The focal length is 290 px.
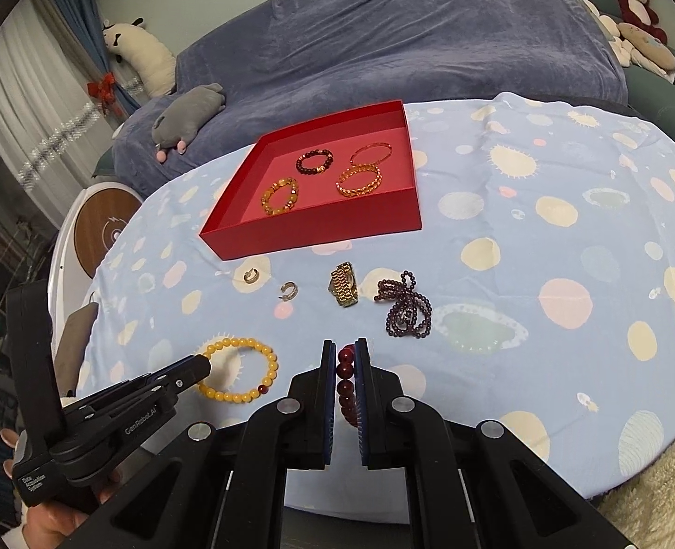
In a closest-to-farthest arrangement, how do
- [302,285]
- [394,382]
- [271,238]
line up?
1. [394,382]
2. [302,285]
3. [271,238]

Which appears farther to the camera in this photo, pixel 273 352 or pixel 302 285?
pixel 302 285

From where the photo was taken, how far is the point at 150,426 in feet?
0.36

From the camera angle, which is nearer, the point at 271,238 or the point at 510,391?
the point at 510,391

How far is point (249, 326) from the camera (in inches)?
10.25

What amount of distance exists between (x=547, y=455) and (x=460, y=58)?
1103 mm

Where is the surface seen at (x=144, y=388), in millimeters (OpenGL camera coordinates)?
(-114, -66, -131)

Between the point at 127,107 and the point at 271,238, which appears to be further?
the point at 127,107

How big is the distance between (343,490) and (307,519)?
35 millimetres

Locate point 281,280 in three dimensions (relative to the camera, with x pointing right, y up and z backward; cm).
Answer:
(-5.5, -0.6, -28.2)

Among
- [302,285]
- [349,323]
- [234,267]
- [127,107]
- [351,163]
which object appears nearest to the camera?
[349,323]

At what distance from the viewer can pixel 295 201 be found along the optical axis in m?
0.36

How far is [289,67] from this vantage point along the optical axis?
3.528ft

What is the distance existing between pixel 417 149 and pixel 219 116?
1154 millimetres

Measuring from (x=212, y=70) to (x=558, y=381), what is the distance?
5.979 ft

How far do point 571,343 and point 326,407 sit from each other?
0.606ft

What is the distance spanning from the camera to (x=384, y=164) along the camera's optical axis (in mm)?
349

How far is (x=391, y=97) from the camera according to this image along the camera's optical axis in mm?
791

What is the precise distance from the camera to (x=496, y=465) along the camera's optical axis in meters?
0.05

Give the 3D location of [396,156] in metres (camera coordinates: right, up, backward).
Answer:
(0.077, 0.157, -0.353)

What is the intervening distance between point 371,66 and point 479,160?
2.786ft

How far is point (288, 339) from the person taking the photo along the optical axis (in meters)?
0.24

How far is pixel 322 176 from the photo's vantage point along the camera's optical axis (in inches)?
14.92
